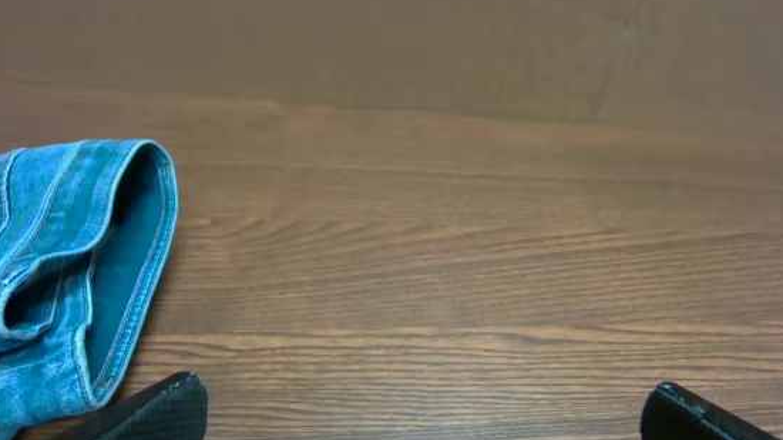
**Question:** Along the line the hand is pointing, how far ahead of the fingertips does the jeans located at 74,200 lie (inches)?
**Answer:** 6.7in.

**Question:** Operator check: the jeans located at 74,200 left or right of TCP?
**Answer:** Left.

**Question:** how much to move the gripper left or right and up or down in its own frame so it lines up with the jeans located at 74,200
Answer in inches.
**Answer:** Left by 7.9in and down by 0.9in.

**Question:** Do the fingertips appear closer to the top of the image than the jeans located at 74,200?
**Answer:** No.

